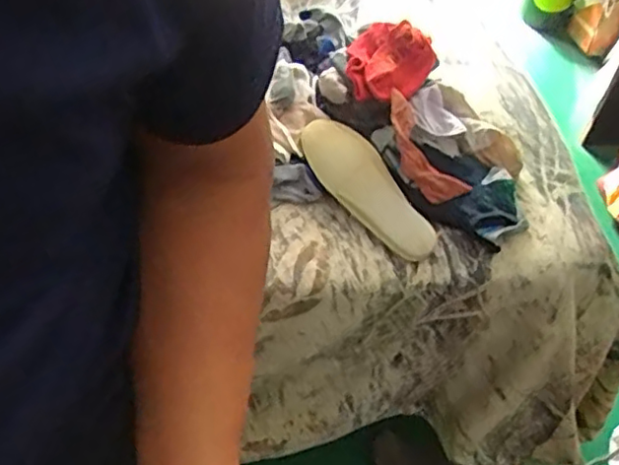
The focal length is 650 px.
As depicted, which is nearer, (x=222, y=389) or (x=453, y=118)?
(x=222, y=389)

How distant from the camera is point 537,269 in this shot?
0.871 m

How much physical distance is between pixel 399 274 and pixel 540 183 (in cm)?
28.3

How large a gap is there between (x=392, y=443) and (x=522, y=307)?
0.598 meters

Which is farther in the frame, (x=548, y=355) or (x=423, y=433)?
(x=423, y=433)

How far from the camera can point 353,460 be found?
134.8 cm

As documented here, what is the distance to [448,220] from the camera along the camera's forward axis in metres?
0.868

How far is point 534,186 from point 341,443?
0.707 meters

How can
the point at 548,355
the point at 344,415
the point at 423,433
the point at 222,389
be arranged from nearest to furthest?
the point at 222,389 < the point at 548,355 < the point at 344,415 < the point at 423,433

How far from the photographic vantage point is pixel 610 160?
79.05 inches

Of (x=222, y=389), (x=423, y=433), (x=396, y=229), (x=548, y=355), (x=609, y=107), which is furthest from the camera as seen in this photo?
(x=609, y=107)

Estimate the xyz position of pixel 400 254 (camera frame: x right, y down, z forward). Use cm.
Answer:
(12.0, 2.9, 85.3)

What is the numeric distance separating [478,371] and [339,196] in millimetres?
425

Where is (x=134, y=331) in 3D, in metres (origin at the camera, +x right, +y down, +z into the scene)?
(-0.103, 0.058, 0.381)

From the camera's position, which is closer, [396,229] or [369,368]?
[396,229]

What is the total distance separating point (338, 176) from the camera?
2.846ft

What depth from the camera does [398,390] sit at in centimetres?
102.4

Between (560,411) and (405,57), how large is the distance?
1.996ft

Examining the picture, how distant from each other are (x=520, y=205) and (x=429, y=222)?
14.8 centimetres

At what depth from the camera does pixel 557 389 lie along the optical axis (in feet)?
3.257

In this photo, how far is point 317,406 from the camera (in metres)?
1.052

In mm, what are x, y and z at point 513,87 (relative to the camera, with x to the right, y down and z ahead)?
(335, -239, 1065)

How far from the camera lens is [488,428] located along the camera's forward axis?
1.088 metres
